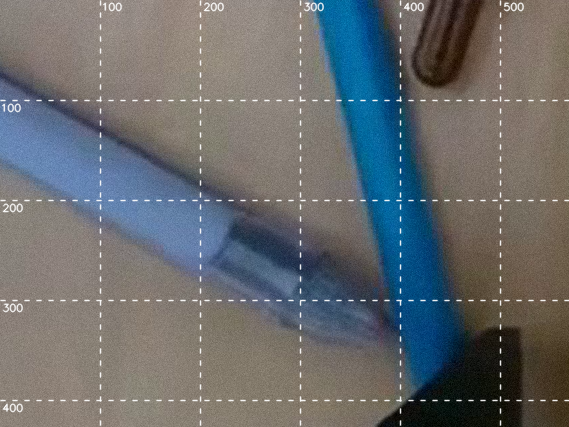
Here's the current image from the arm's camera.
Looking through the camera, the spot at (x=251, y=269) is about 11.0 centimetres away.
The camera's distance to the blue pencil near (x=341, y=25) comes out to 10.5 centimetres.
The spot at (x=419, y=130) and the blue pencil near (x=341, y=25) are 1.6 centimetres apart.
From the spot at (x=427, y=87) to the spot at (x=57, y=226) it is 5.2 centimetres.
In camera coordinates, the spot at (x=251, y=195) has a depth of 11.6 centimetres.
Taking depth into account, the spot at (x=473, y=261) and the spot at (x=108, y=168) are 4.6 centimetres apart.
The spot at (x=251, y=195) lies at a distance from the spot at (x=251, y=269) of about 1.1 centimetres.
